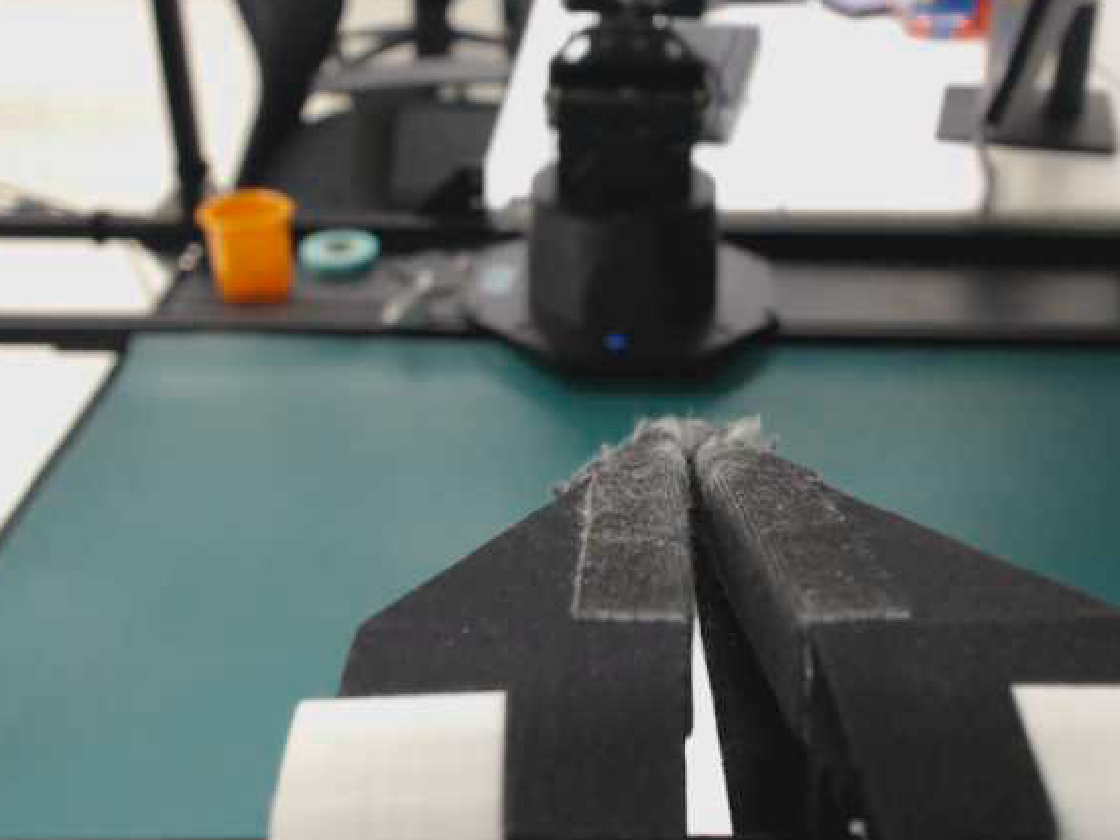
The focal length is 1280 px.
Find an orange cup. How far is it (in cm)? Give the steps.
Pixel: (248, 242)
Edge pixels: (205, 244), (294, 244)
Size in pixels = 294 − 205 = 89 px
Physical size ≈ 5.8 cm
Distance = focal length × physical size ÷ size in pixels = 1280 × 5.8 ÷ 89 = 83.4 cm
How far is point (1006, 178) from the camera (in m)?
1.142
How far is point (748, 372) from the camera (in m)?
0.820
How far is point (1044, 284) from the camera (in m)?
0.936
